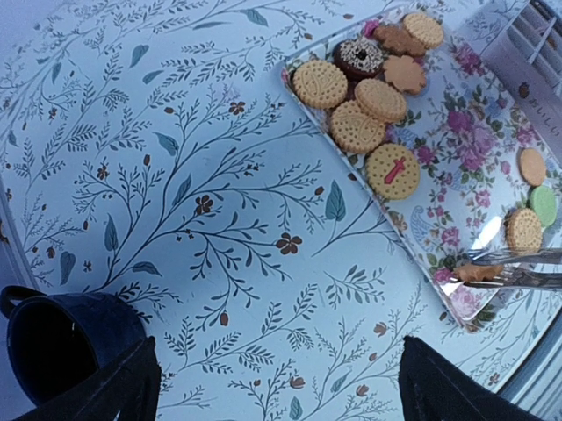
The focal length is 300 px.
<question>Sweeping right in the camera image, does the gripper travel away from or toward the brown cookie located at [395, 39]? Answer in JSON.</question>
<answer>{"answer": "toward"}</answer>
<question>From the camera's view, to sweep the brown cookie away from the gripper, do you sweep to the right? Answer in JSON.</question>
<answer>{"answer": "yes"}</answer>
